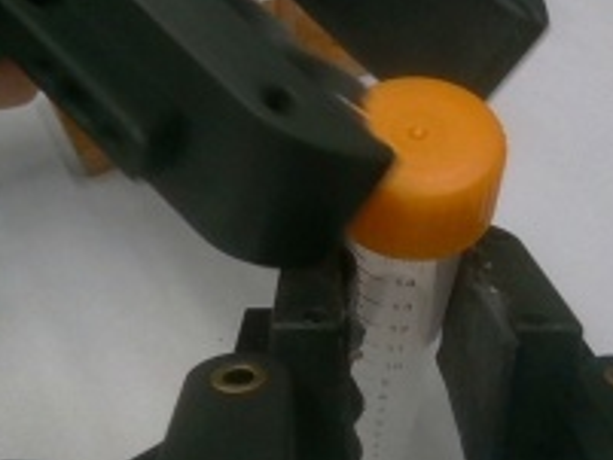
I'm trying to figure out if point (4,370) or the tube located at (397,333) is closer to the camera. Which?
tube located at (397,333)

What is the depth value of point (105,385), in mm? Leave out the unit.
224

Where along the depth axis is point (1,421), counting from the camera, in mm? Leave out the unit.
217

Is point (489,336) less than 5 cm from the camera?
no

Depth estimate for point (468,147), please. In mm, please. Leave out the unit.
88

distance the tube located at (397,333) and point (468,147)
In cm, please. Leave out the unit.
3.0

